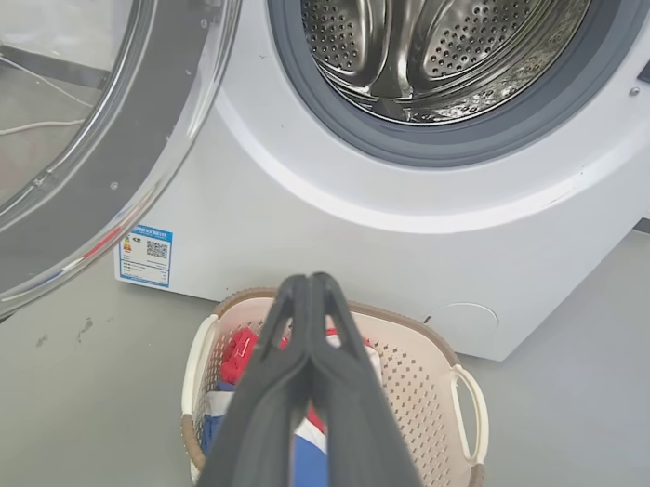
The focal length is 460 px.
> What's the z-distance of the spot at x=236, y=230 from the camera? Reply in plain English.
That's 56.7 cm.
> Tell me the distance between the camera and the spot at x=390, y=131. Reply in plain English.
Maybe 50.4 cm.
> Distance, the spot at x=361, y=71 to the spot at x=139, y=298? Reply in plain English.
About 53.7 cm.
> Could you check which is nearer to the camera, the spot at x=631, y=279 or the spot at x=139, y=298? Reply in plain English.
The spot at x=139, y=298.
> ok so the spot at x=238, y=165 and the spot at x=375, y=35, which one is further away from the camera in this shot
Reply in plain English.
The farther one is the spot at x=375, y=35.
